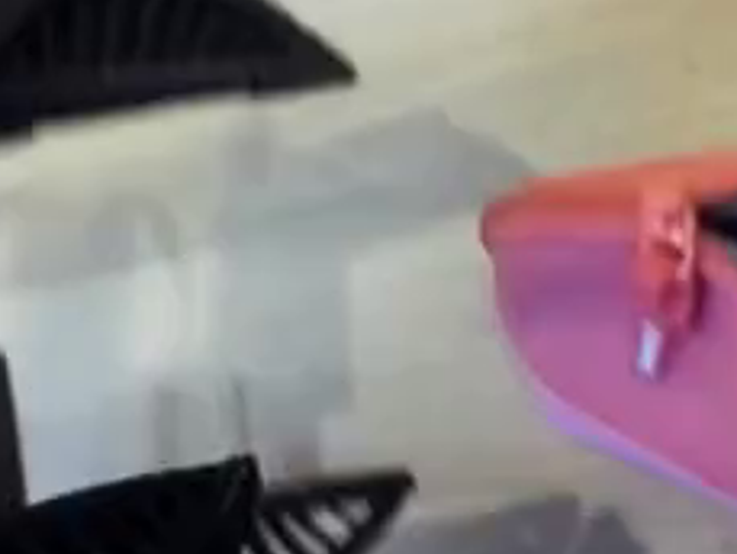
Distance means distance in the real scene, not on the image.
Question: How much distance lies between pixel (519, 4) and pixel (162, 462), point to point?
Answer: 20.2 cm

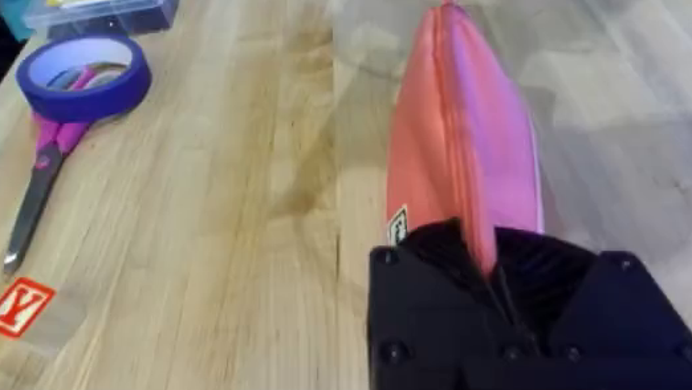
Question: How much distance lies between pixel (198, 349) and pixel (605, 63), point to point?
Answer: 35.1 cm

